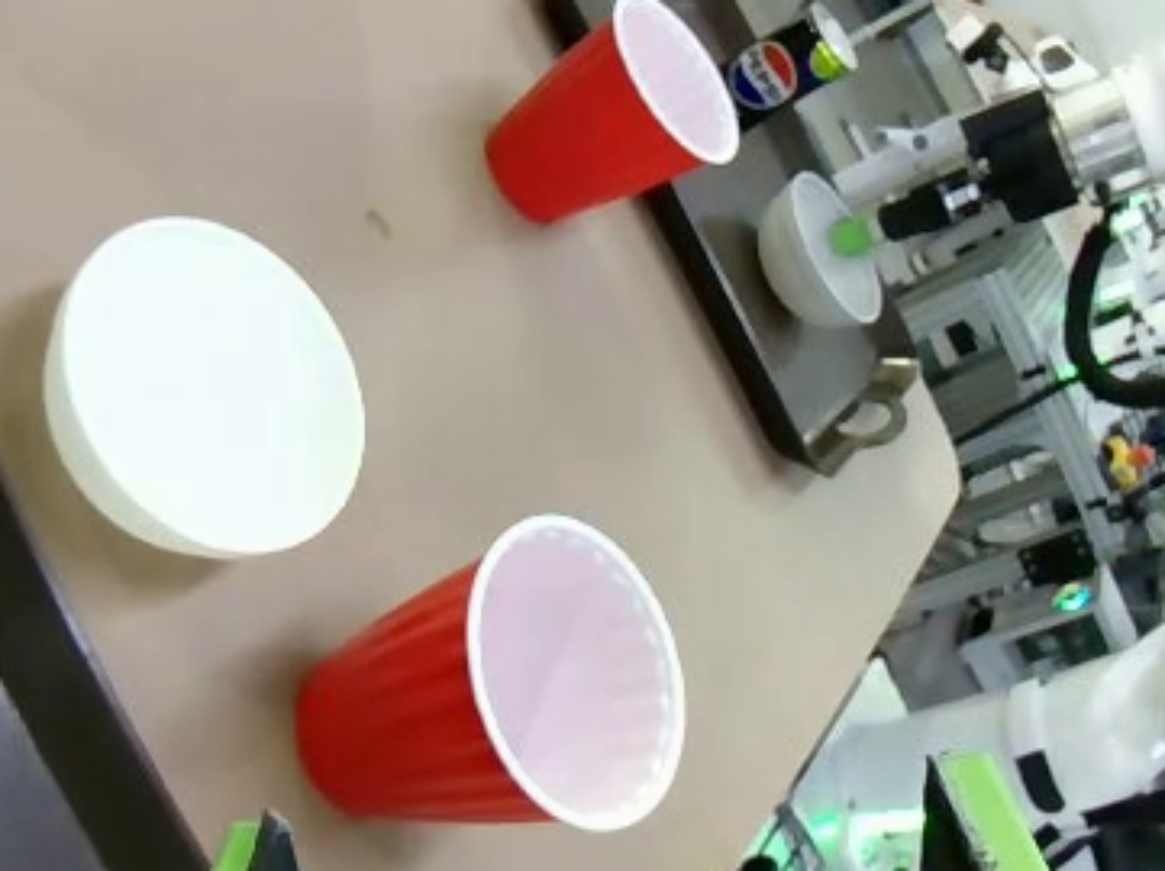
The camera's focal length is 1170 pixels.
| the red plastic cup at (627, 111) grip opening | 0.08 metres. |
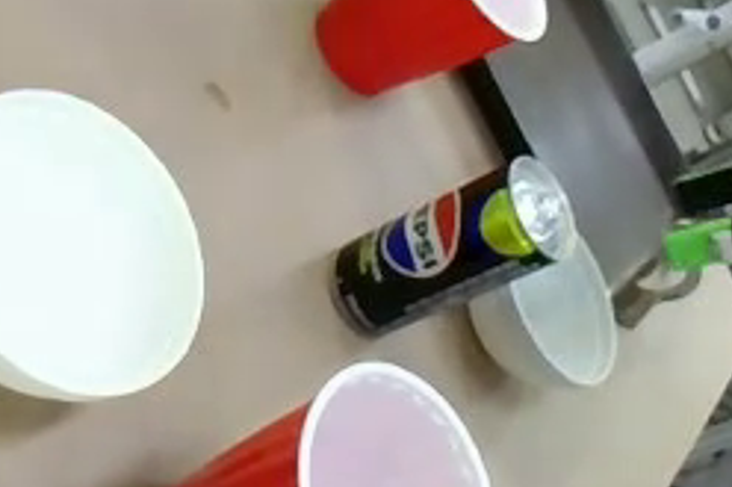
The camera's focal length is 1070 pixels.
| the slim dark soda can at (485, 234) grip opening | 0.05 metres. |
